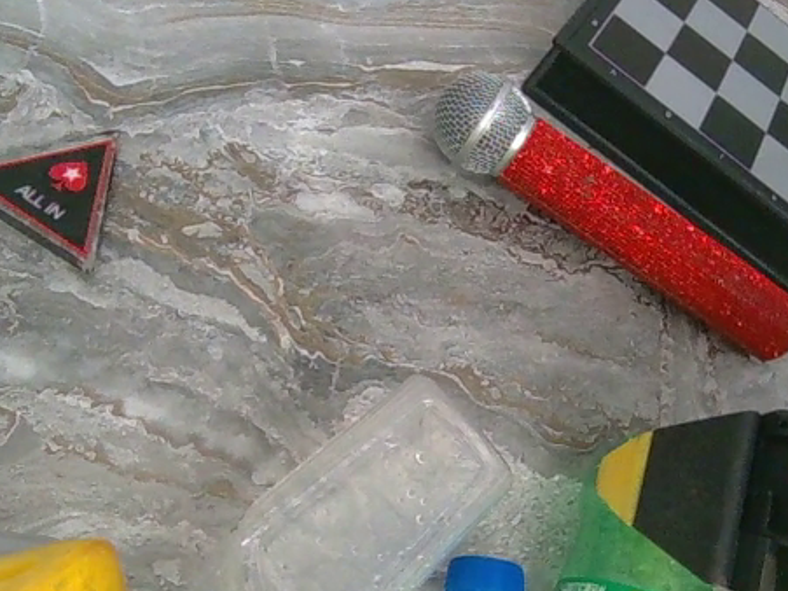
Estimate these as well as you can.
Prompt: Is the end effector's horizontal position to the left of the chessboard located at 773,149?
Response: yep

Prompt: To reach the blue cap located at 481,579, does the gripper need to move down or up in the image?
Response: down

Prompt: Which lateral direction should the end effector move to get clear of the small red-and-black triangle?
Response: right

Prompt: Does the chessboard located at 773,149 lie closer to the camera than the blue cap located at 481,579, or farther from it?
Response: farther

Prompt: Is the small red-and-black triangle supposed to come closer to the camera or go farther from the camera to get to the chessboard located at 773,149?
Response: farther

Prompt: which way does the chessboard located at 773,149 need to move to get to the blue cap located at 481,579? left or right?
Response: left

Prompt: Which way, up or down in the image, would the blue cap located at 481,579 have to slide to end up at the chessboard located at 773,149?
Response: up

